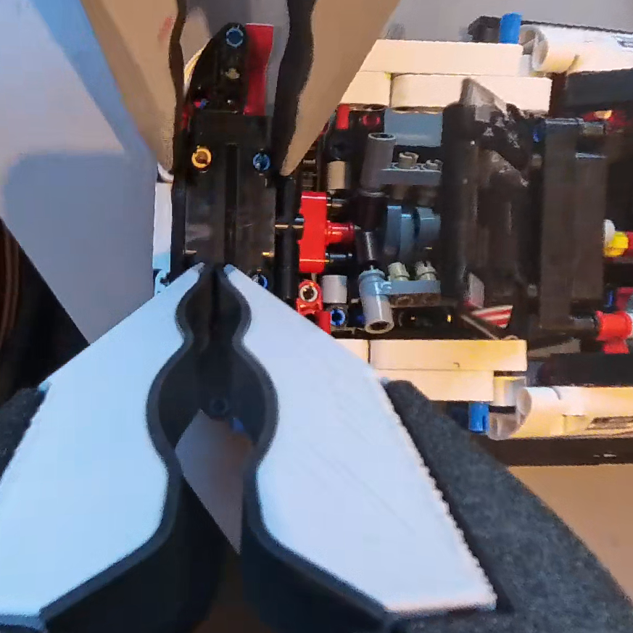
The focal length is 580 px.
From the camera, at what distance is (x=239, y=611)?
0.19m

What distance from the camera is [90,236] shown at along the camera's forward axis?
17.9 centimetres

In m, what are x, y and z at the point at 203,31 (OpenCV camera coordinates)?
(-0.039, -0.091, 0.187)

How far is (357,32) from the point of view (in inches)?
4.87

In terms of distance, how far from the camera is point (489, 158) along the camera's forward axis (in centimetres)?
13.5

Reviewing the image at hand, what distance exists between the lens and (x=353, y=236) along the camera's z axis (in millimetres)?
171

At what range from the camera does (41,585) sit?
0.198ft

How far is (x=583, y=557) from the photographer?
0.248 ft

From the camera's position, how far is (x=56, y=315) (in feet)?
0.76

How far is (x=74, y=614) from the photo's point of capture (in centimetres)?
5.9

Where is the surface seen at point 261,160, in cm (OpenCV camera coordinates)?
(-1.7, -4.1, 15.6)
